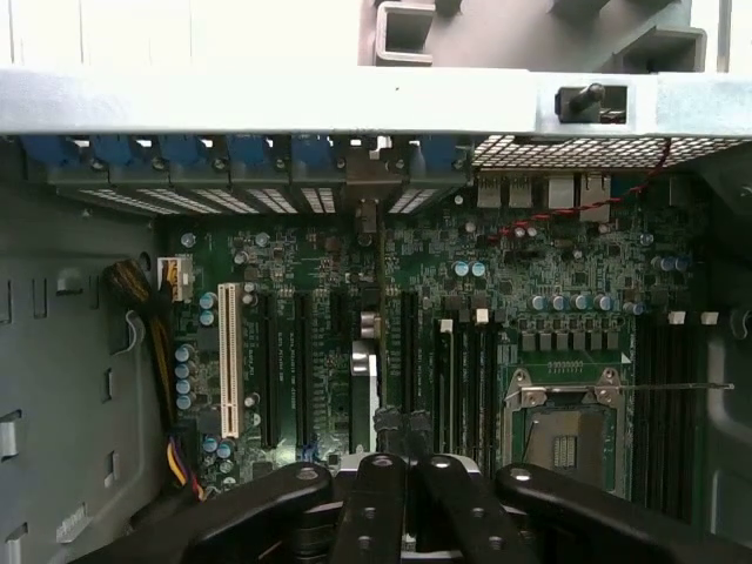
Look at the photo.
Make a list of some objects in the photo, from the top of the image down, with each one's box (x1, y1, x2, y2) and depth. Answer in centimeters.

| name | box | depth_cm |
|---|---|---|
| red wire | [489, 137, 671, 241] | 24.8 |
| green motherboard | [167, 187, 705, 497] | 27.7 |
| black cable bundle | [103, 258, 176, 430] | 19.6 |

